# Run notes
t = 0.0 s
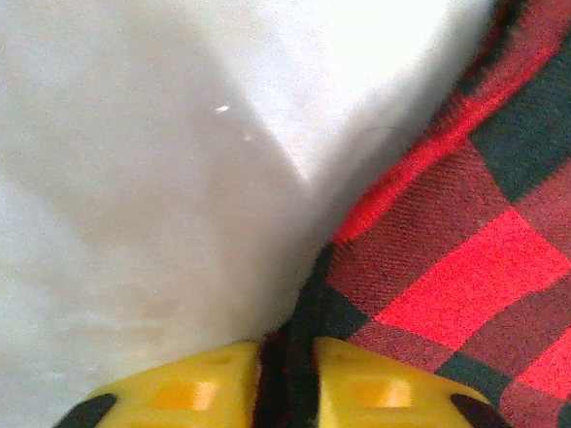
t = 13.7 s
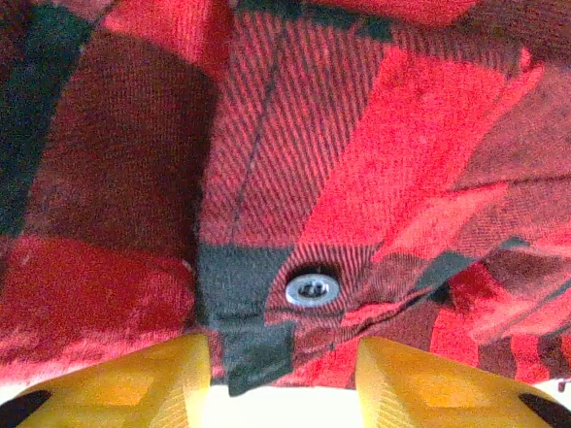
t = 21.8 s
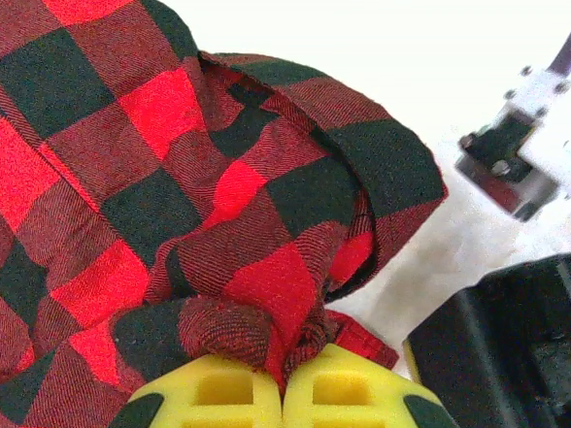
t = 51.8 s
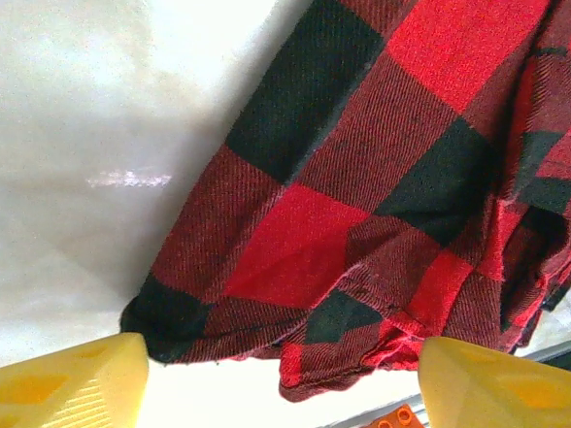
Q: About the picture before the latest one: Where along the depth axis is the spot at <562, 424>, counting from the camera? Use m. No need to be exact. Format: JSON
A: {"answer_m": 0.11}
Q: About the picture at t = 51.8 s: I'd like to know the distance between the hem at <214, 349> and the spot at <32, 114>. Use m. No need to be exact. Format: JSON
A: {"answer_m": 0.08}
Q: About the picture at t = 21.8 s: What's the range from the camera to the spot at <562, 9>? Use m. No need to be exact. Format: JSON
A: {"answer_m": 0.26}
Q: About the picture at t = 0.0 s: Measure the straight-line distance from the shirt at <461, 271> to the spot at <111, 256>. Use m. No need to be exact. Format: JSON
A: {"answer_m": 0.08}
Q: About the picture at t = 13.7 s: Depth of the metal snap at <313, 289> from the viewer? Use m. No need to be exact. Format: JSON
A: {"answer_m": 0.08}
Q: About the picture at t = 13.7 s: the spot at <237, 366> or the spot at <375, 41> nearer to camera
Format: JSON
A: {"answer": "spot at <375, 41>"}
